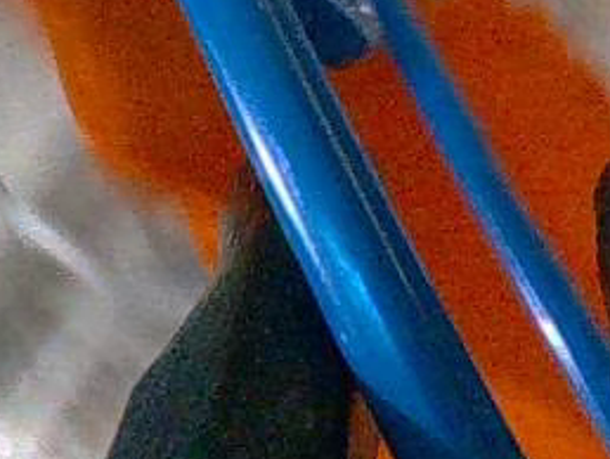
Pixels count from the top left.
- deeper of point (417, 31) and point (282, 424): point (417, 31)
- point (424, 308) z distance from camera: 70 mm
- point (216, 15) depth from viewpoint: 74 mm
